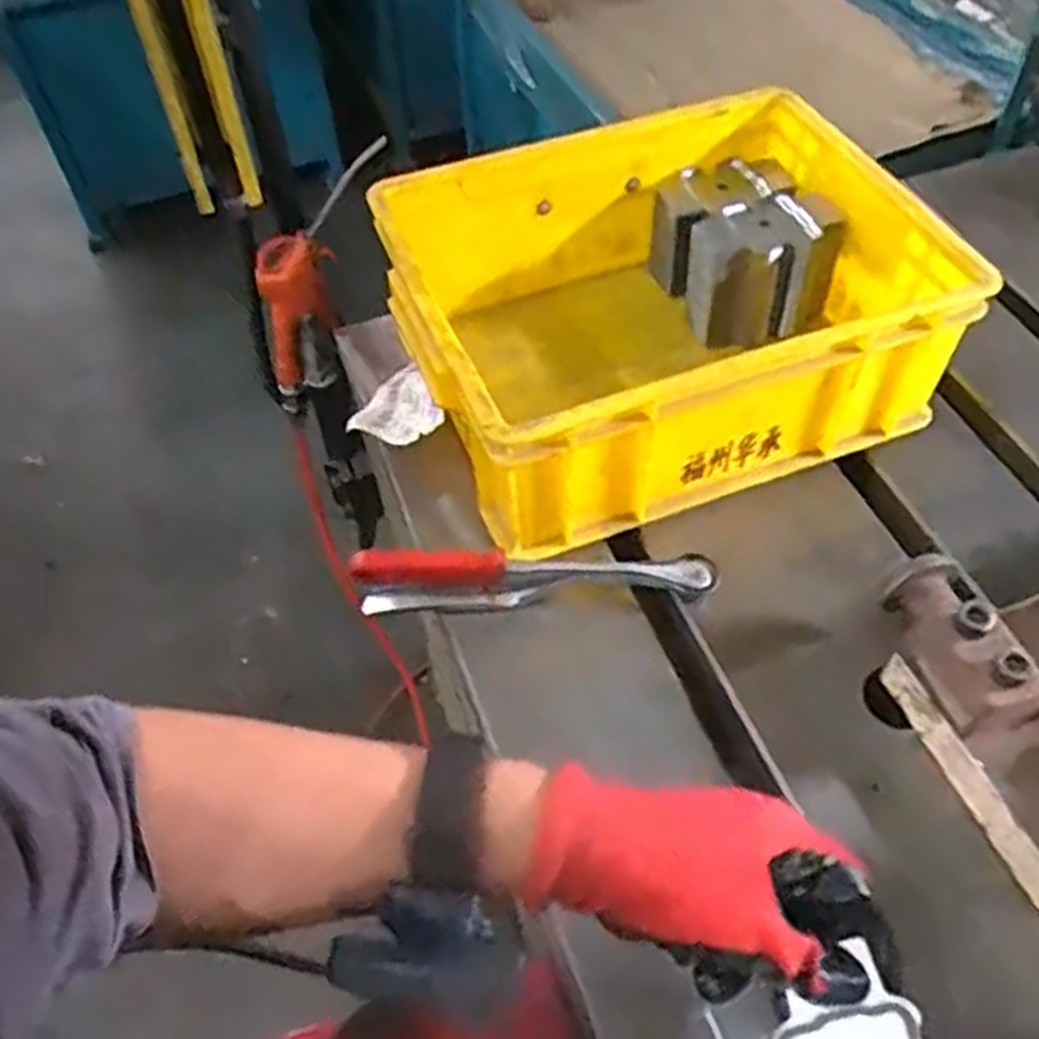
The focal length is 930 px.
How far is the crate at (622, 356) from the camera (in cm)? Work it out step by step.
Edge pixels: (425, 385), (931, 208)
Actual size ≈ 38.3 cm
Apparent size = sqrt((931 - 425)^2 + (385 - 208)^2) = 536 px
Distance from the camera = focal length * actual size / apparent size = 930 * 38.3 / 536 = 66.5 cm
